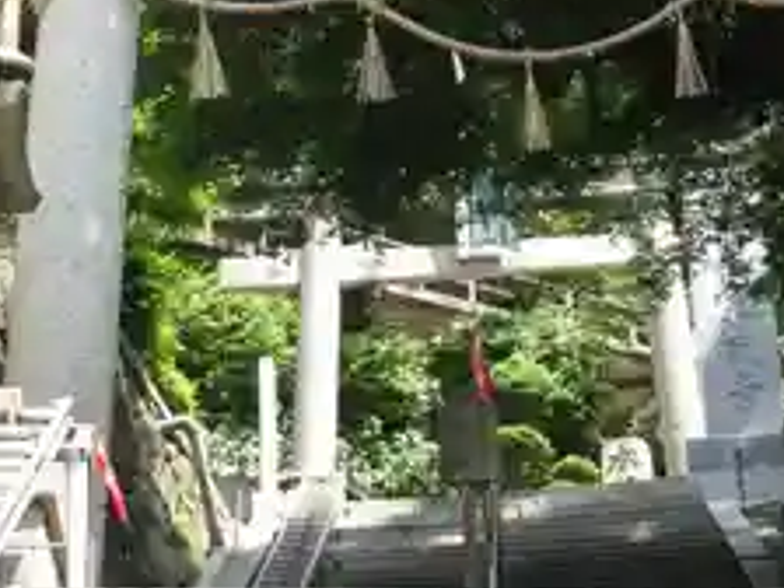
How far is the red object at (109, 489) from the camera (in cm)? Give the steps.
Opposite edges: (100, 445), (122, 524)
Actual span ≈ 32.7 cm
Span in the image = √((122 − 100)² + (524 − 445)²) = 82 px
Focal length ≈ 2010 px
Distance from the camera = focal length × actual span / span in the image = 2010 × 32.7 / 82 = 801.5 cm
